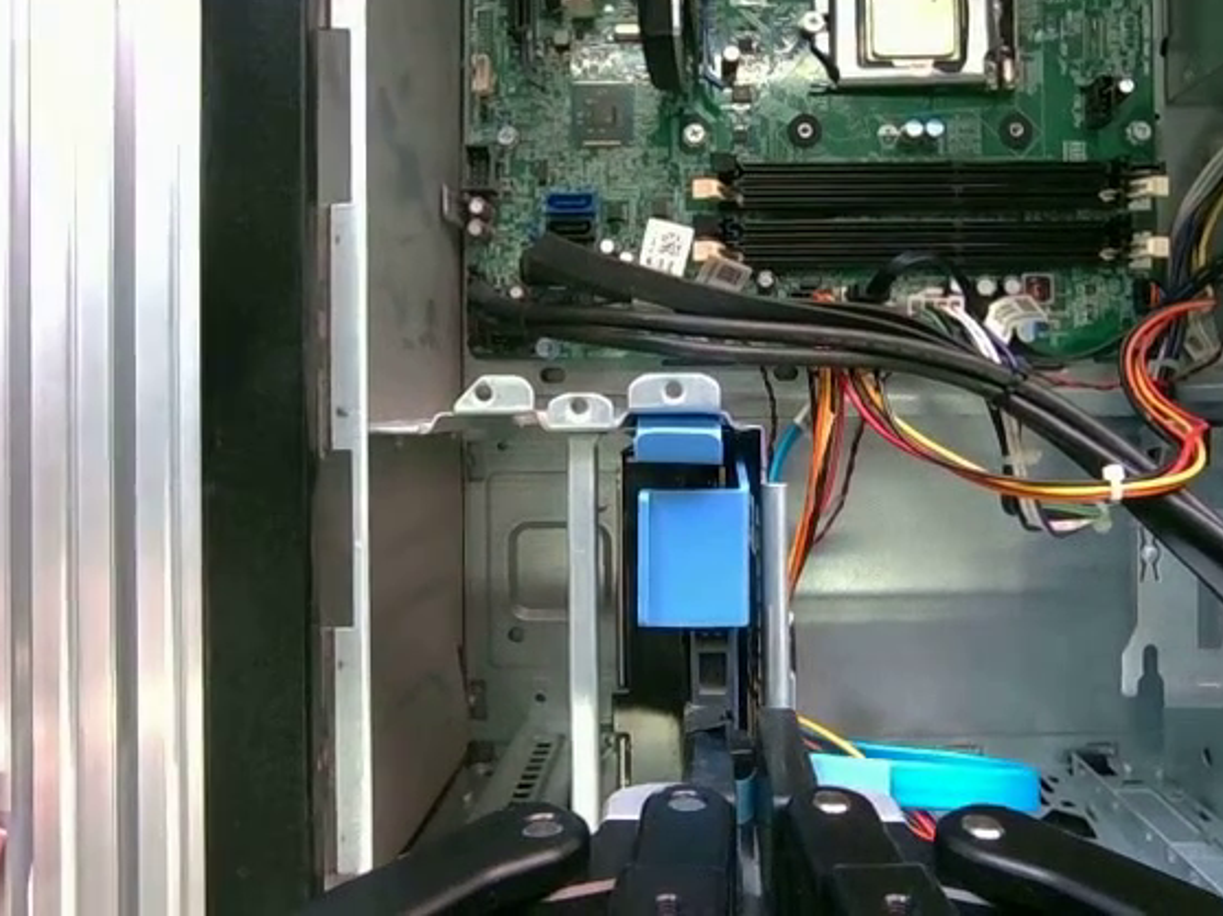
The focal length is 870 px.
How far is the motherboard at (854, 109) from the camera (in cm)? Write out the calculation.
Actual size ~ 24.6 cm
Endpoints: (463, 109), (1156, 109)
Apparent size = 1156 - 463 = 693 px
Depth = focal length * actual size / apparent size = 870 * 24.6 / 693 = 30.9 cm
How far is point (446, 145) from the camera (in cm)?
28.3
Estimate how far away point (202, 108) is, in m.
0.149
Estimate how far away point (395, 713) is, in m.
0.227
